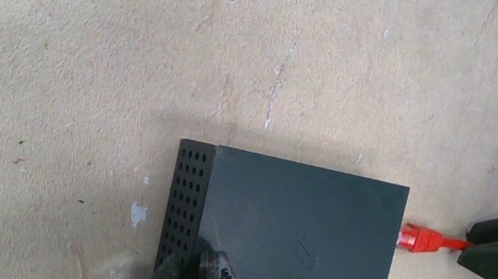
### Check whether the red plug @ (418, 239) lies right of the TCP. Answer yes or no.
Yes.

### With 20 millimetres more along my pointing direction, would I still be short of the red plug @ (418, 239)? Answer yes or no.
Yes.

